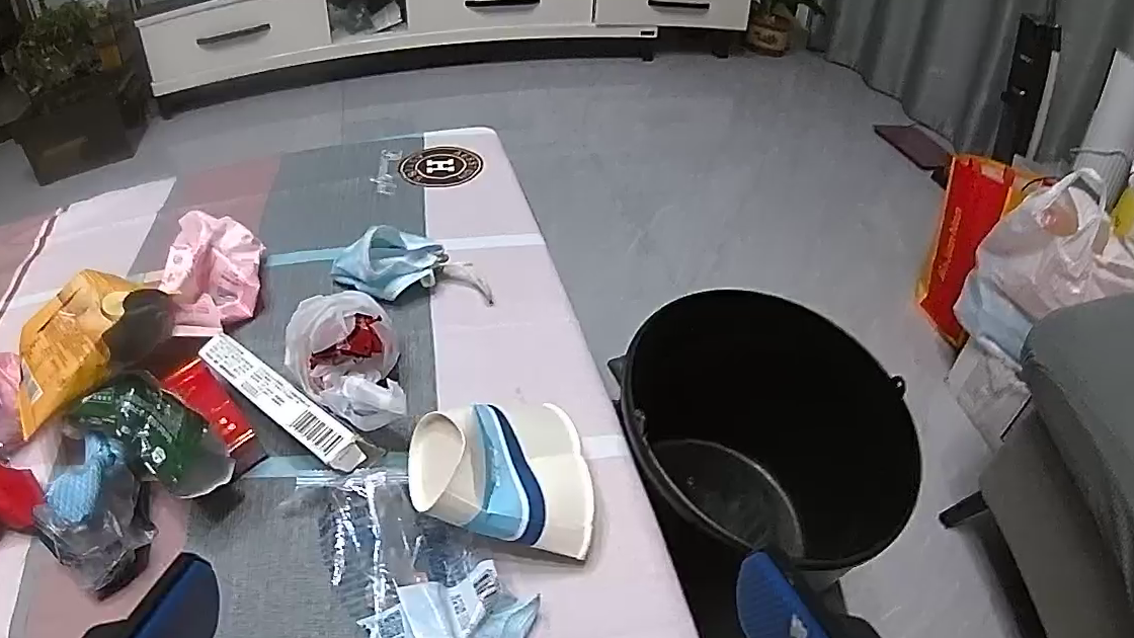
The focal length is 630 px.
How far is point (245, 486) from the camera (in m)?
0.35
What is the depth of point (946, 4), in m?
1.40
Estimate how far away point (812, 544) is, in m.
0.46
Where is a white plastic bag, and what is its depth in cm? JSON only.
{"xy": [325, 338], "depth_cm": 35.5}
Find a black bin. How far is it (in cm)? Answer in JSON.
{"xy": [770, 429], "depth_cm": 50.3}
